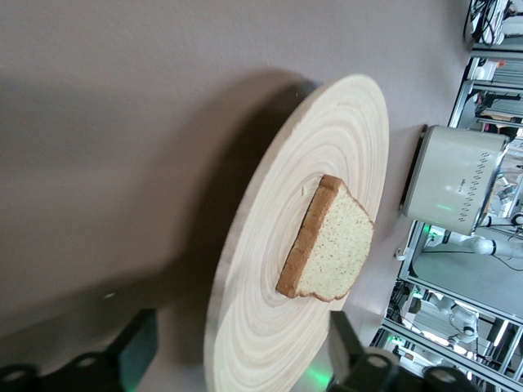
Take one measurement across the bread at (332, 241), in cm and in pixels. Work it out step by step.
Real size ≈ 10.4 cm
Opposite edges: (310, 296), (352, 196)
Size in the image = √((352 - 310)² + (296 - 196)²) = 108 px
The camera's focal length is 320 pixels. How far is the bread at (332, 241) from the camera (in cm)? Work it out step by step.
Distance = focal length · real size / size in the image = 320 · 10.4 / 108 = 30.8 cm
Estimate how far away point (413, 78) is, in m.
0.556
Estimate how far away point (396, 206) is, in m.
0.829
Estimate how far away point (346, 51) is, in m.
0.296
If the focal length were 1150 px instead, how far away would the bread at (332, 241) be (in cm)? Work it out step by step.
Distance = focal length · real size / size in the image = 1150 · 10.4 / 108 = 110.7 cm
